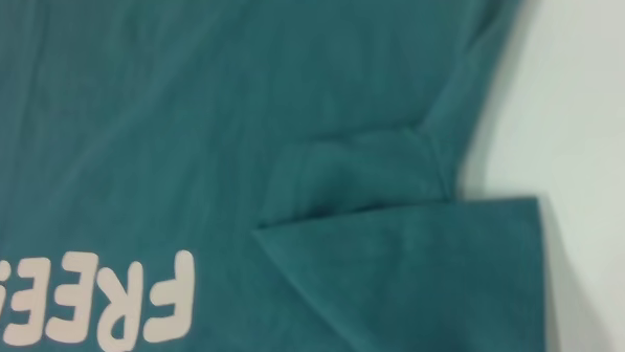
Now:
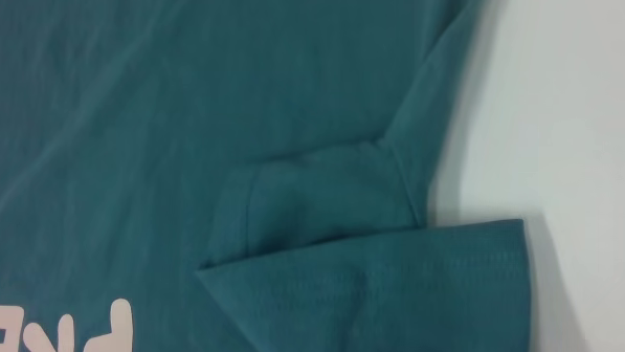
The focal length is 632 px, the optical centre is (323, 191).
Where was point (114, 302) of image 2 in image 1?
[178, 253]
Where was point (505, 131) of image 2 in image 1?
[527, 123]
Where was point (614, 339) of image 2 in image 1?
[607, 302]
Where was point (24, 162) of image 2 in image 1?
[100, 129]
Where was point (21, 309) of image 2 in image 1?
[95, 256]
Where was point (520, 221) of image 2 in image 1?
[535, 199]
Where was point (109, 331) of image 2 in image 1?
[173, 277]
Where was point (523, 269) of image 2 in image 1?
[535, 241]
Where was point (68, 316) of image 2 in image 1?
[137, 264]
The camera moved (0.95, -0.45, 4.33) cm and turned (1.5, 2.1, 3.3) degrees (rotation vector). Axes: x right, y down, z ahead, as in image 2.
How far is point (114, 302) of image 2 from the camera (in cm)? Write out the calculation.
Match in image 1: (178, 253)
Lens distortion: small
Corrected for the turn = (178, 253) rotated by (-1.5, -2.1, -3.3) degrees = (157, 279)
Shift in x = 157 - 114 = 43 px
Pixels from centre = 157 - 323 = -166 px
Depth = (focal length * move right - pixels from centre * move ahead) / shift = (632 * 0.95 - (-166) * 4.33) / 43 = (600.4 - (-718.78)) / 43 = 1319.18 / 43 = 30.7 cm
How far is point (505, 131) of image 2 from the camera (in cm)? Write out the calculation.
Match in image 1: (527, 123)
Lens distortion: small
Corrected for the turn = (527, 123) rotated by (-1.5, -2.1, -3.3) degrees = (498, 130)
Shift in x = 498 - 505 = -7 px, too small to triangulate
Depth ~ 23.7 cm
